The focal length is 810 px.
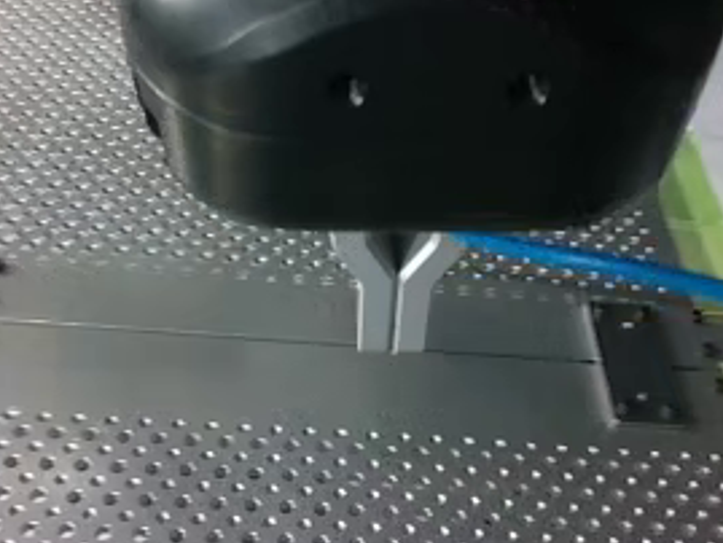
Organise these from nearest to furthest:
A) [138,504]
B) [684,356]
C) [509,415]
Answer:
[138,504] → [509,415] → [684,356]

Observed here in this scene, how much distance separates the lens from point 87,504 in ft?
1.491

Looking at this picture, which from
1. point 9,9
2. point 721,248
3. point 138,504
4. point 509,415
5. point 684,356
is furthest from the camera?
point 9,9

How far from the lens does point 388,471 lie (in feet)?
1.616

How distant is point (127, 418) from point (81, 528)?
2.83 inches

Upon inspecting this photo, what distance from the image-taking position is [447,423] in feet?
1.710

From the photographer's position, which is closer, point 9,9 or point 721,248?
point 721,248

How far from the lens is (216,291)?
1.861 feet

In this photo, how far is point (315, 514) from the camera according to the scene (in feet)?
1.535

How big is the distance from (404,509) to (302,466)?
65 mm

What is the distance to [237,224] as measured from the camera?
24.10 inches

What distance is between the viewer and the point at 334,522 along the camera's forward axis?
1.535ft

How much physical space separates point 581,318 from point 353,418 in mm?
191

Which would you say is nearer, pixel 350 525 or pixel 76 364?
pixel 350 525

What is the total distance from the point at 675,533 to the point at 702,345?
6.05 inches

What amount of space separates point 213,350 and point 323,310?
83 millimetres

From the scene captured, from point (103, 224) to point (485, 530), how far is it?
0.341 metres

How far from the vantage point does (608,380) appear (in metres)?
0.555

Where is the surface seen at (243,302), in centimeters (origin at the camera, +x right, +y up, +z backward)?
(-8.2, -2.1, -56.3)

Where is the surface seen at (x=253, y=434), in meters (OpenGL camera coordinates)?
(-0.066, -0.100, -0.497)

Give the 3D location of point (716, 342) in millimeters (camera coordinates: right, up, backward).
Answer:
(253, -51, -594)

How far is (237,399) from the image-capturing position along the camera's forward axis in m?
0.512

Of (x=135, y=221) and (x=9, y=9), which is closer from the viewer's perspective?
(x=135, y=221)
